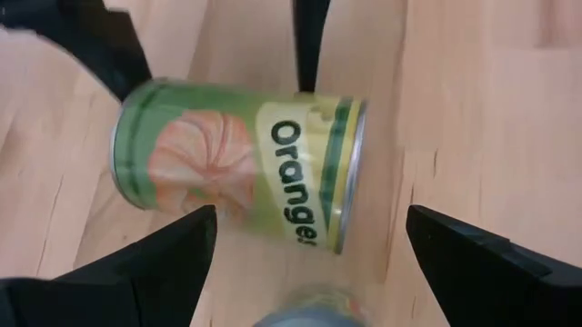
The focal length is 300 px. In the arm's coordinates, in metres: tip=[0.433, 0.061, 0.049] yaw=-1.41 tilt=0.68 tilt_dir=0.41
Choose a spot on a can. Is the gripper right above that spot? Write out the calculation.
Can: at (249, 153)
Going straight down, the gripper lands at: (317, 215)
Offset right in the picture ~ -0.024 m
Offset up in the picture ~ 0.022 m
Picture right, in the arm's axes = (cos(yaw), sin(yaw)) = (cos(-1.41), sin(-1.41)) = (0.160, -0.987)
Picture up, in the arm's axes = (-sin(yaw), cos(yaw)) = (0.987, 0.160)
Move = offset right * picture right + offset up * picture up = -0.024 * (0.160, -0.987) + 0.022 * (0.987, 0.160) = (0.018, 0.027) m
New position = tip + move = (0.433, 0.061) + (0.018, 0.027) = (0.451, 0.088) m
Distance to move = sqrt(0.018**2 + 0.027**2) = 0.032 m
Lined up (within 0.02 m)? 0.032 >= 0.02, so no
